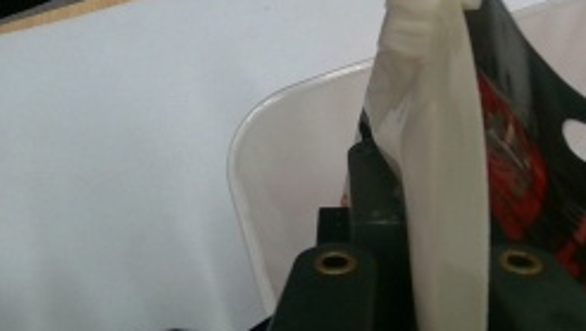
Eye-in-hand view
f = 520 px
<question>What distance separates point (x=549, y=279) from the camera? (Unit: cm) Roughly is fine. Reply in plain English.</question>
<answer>Roughly 7 centimeters.</answer>
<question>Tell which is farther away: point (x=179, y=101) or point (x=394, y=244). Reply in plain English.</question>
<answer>Point (x=179, y=101) is deeper.</answer>
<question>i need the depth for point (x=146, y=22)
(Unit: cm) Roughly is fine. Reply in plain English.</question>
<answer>About 31 centimeters from the camera.</answer>
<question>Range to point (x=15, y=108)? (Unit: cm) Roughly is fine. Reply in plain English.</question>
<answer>About 29 centimeters.</answer>
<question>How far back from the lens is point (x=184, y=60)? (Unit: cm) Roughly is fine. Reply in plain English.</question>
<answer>Looks like 29 centimeters.</answer>
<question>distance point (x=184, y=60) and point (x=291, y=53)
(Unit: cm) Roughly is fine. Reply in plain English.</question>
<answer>About 6 centimeters.</answer>
